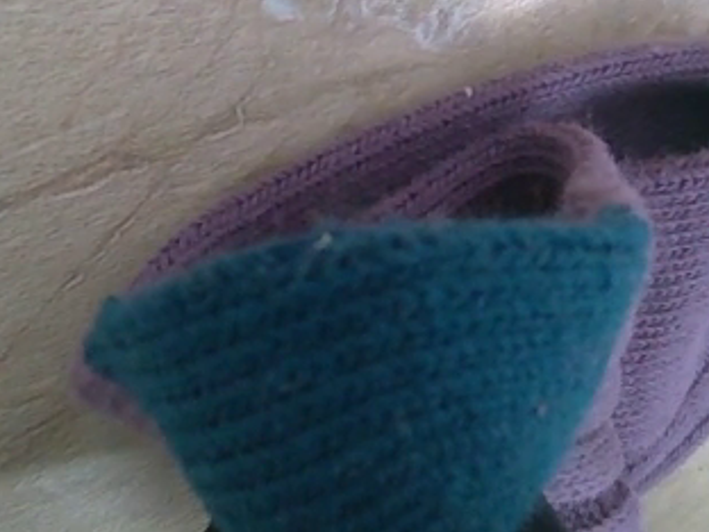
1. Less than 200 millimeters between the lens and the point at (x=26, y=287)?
Yep
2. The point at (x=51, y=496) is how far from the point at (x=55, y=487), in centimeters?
Just about 0.1 centimeters.
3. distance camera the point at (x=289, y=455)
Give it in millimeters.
Looks like 63 millimeters.
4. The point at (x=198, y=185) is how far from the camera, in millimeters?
Roughly 94 millimeters from the viewpoint.
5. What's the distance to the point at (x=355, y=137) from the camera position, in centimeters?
Its depth is about 10.1 centimeters.
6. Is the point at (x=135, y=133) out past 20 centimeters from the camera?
Nope
